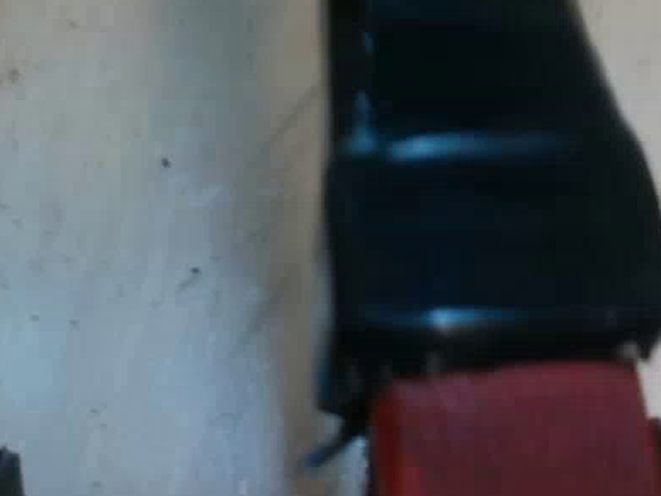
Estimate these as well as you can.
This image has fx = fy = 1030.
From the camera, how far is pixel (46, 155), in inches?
9.2 in
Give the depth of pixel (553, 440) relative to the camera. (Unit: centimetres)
8.9 cm
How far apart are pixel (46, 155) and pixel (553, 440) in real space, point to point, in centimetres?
17.1 cm
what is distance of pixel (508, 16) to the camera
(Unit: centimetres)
10.8 cm
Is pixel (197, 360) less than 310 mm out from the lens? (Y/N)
Y
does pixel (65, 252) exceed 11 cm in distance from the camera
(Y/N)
Y
